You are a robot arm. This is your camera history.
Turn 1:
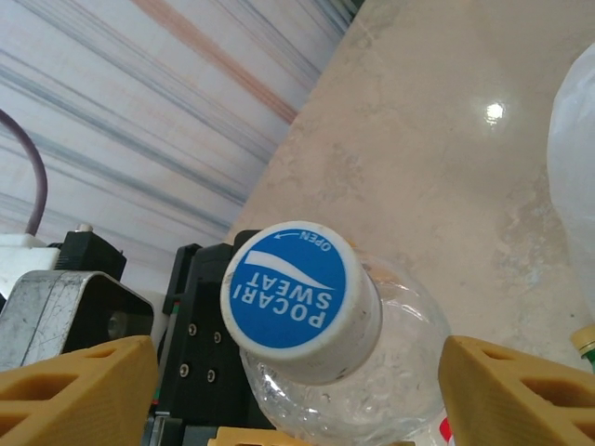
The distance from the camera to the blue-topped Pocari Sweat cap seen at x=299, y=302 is 8.0 cm.
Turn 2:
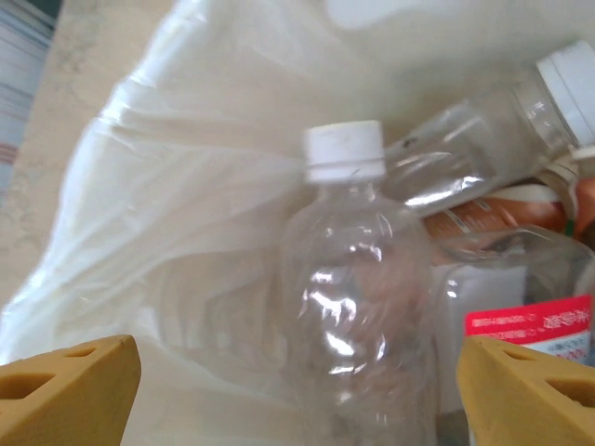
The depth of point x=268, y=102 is 15.0 cm.
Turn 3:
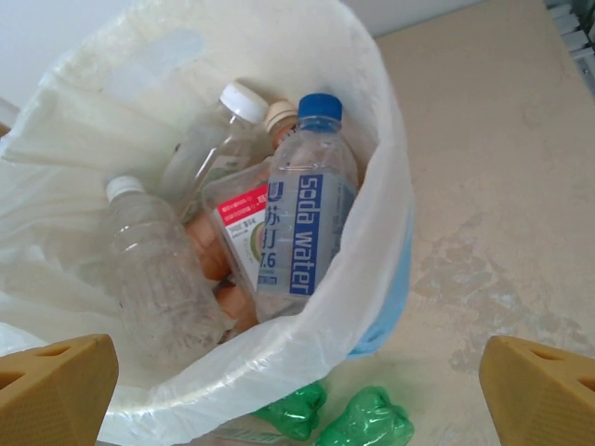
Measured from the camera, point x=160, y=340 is 22.5 cm away.
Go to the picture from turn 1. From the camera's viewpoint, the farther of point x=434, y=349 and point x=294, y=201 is point x=294, y=201.
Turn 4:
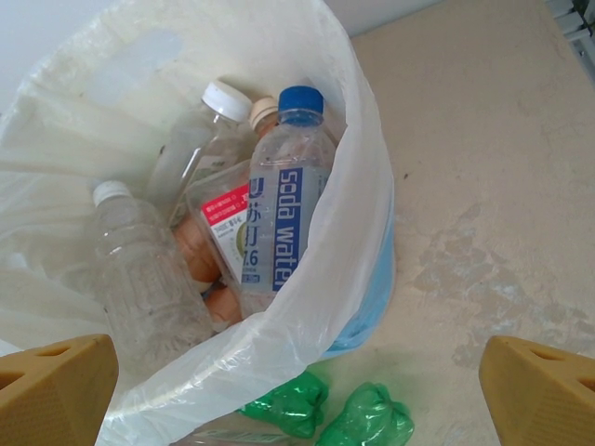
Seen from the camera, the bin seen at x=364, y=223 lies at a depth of 15.3 cm.
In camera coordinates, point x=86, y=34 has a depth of 25.8 cm.
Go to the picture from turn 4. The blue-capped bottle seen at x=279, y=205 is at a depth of 22.3 cm.
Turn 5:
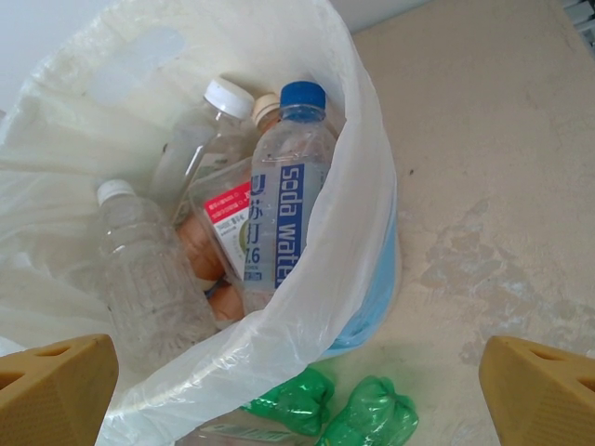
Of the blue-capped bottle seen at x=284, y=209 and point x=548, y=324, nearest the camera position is the blue-capped bottle seen at x=284, y=209.
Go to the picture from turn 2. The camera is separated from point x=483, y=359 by 8.1 cm.
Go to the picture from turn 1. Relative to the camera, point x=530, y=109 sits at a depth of 43.9 cm.
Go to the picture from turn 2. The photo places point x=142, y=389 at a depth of 12.8 cm.
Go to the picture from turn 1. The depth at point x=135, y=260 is 77.9 cm.
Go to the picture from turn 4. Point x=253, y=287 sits 21.9 cm from the camera.
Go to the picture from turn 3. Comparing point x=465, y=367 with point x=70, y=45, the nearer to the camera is point x=465, y=367.
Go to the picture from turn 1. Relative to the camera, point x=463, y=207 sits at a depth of 45.2 cm.
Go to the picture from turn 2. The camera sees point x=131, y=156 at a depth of 12.2 cm.
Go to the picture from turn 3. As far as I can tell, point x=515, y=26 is 48.4 cm from the camera.
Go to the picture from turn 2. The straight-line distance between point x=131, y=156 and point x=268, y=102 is 5.9 cm.
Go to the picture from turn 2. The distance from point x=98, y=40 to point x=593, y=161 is 69.0 cm.
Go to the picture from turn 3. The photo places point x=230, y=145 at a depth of 31.5 cm.
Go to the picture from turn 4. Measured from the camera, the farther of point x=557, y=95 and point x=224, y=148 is point x=557, y=95.
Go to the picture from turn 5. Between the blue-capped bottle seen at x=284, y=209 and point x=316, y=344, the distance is 9.4 cm.
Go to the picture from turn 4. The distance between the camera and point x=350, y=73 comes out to 15.7 cm.
